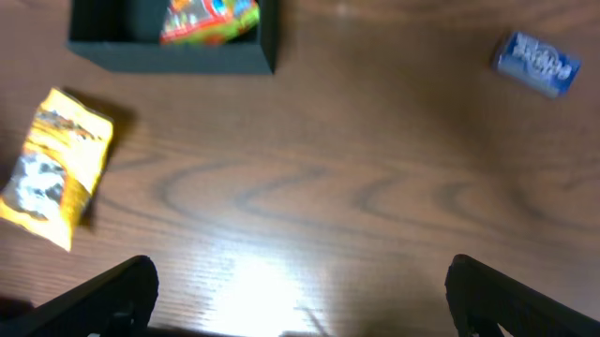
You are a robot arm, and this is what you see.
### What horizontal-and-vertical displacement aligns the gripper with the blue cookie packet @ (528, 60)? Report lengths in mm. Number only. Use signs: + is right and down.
242, -42

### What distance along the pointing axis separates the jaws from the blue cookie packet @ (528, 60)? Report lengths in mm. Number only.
267

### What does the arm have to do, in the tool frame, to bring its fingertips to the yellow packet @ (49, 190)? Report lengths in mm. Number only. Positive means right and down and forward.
-274, 89, 216

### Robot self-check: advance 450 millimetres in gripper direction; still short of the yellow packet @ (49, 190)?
nope

